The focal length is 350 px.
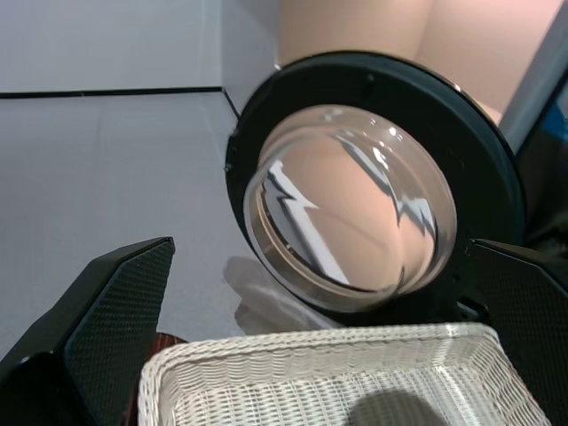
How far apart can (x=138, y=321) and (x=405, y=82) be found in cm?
32.3

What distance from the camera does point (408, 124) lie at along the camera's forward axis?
34.7 cm

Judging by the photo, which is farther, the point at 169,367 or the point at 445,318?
the point at 445,318

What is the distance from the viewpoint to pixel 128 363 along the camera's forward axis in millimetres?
82

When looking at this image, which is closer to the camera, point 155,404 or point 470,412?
point 155,404

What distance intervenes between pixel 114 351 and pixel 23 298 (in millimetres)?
821

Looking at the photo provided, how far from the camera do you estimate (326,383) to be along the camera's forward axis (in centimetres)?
36.6

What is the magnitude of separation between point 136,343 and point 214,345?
25.2 centimetres

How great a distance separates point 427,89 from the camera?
0.32 meters

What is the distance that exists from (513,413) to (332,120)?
1.324 ft

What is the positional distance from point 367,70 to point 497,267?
0.952 feet

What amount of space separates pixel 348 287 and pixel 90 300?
0.41 m

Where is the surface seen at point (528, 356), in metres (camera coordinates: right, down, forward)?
(0.060, 0.034, 0.083)

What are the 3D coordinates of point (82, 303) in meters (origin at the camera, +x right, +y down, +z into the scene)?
(-0.040, 0.018, 0.070)

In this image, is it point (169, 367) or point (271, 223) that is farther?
point (271, 223)

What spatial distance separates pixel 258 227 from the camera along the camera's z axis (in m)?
0.48

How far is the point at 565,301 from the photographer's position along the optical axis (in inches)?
2.82

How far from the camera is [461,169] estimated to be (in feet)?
1.14

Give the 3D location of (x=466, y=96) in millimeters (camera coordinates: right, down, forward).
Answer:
(175, -113, 325)

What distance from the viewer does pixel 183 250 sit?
87.4 cm

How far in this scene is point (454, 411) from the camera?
15.48 inches
